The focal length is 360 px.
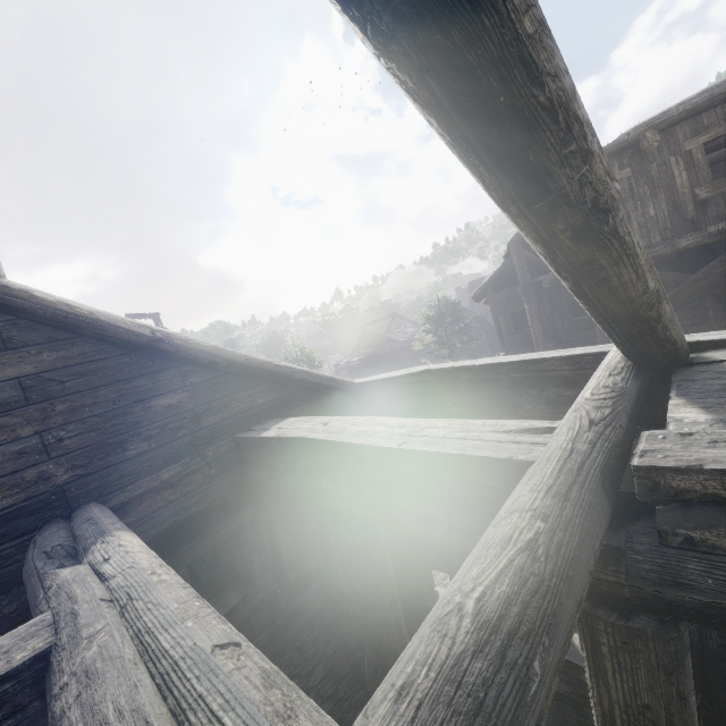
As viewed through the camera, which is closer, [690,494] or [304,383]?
[690,494]

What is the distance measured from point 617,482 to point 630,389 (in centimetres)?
110

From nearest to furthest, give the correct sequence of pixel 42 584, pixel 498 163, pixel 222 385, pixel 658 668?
pixel 498 163
pixel 658 668
pixel 42 584
pixel 222 385

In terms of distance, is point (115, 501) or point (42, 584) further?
point (115, 501)

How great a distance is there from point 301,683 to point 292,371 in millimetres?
4866

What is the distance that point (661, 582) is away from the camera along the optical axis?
1.71 meters

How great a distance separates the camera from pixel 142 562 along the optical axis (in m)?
2.16

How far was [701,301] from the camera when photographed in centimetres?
1053

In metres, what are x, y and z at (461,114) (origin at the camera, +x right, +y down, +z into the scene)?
(0.34, -0.87, 1.27)

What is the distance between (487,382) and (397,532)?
400 centimetres

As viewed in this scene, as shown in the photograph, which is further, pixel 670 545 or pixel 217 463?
pixel 217 463

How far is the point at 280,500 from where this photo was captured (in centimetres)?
552

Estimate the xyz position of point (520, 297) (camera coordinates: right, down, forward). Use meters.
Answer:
(7.13, -2.96, 16.47)

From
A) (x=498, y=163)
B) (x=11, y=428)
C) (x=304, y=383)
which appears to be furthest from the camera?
(x=304, y=383)

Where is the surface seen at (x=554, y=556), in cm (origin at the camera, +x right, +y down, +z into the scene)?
(72, 73, 138)

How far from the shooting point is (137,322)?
4504 millimetres

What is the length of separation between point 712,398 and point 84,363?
573 centimetres

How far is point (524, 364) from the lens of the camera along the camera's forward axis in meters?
4.45

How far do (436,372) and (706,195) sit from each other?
862cm

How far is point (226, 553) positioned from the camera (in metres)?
7.17

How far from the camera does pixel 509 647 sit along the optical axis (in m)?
1.08

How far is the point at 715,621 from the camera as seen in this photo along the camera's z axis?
1.63 m

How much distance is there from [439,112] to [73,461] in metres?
4.67
